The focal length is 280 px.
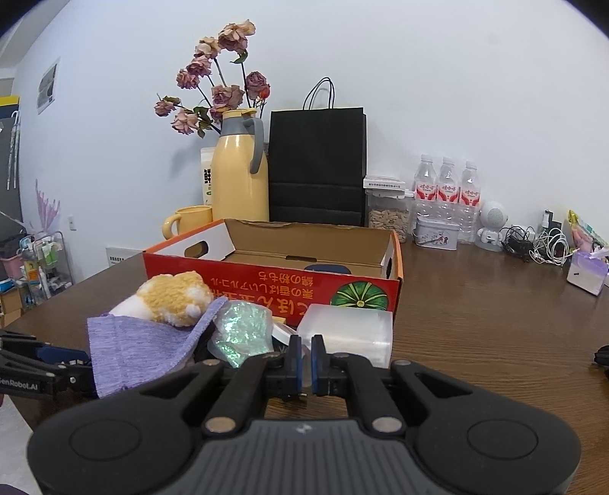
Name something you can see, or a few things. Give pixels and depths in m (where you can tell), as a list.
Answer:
- yellow jug (238, 179): 0.591 m
- crinkled iridescent wrapper (240, 331): 0.226 m
- clear plastic case (350, 331)
- yellow mug (190, 223)

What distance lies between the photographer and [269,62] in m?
0.688

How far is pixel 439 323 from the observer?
320 millimetres

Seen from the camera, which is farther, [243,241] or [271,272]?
[243,241]

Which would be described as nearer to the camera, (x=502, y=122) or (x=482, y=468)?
(x=482, y=468)

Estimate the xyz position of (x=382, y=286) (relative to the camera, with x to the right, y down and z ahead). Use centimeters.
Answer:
(7.5, 1.1, 26.9)

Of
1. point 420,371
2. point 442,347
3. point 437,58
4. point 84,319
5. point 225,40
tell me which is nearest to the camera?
point 420,371

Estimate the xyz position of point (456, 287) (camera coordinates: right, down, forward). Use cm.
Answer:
(25.0, 2.0, 42.2)

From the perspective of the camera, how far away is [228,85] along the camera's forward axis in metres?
0.749

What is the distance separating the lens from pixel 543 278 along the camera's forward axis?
46.2 centimetres

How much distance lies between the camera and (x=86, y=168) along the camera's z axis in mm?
1054

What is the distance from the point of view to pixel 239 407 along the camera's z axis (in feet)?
0.207

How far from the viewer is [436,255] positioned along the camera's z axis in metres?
0.579

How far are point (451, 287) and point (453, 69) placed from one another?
0.627m

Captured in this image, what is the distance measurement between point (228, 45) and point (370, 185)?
0.458 m

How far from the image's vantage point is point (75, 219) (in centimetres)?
120.8

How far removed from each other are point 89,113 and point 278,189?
1.191 m

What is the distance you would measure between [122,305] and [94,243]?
4.447 feet
